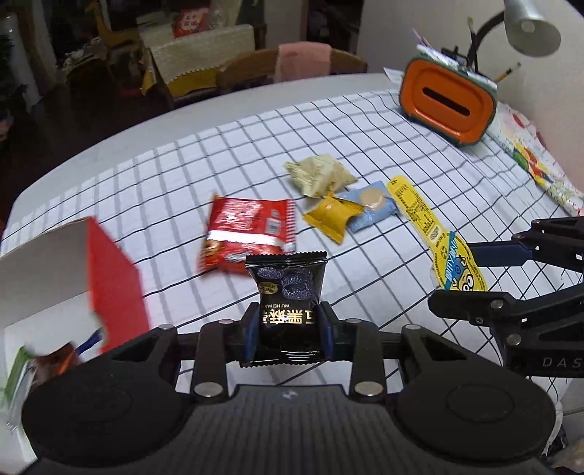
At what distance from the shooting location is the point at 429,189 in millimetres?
377

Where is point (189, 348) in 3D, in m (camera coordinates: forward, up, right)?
(0.090, -0.038, -0.036)

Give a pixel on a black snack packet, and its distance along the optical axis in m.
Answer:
(287, 292), 0.150 m

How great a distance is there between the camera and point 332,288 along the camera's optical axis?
28.5 cm

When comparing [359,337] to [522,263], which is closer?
[359,337]

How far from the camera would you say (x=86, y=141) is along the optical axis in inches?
62.40

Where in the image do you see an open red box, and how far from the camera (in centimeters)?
[73, 274], 23.3 centimeters

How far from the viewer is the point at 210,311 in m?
0.267

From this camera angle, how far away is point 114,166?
0.384 m

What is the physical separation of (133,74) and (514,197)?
2.904 m

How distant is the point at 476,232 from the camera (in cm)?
33.6

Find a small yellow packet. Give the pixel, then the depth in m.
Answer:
[332, 216], 0.312 m

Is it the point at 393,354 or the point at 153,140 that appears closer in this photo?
the point at 393,354

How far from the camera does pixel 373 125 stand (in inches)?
18.10

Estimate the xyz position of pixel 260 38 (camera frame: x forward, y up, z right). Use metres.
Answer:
(1.573, 1.494, -0.214)

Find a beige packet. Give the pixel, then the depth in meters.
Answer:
(321, 175), 0.319 meters

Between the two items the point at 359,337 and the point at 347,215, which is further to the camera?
the point at 347,215

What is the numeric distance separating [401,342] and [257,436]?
64 millimetres

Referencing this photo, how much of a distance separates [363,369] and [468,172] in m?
0.481

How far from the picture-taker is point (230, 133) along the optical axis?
425 mm

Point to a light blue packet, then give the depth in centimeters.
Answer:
(371, 206), 32.9 centimeters

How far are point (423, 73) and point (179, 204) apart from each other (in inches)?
18.77

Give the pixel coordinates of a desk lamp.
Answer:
(529,26)
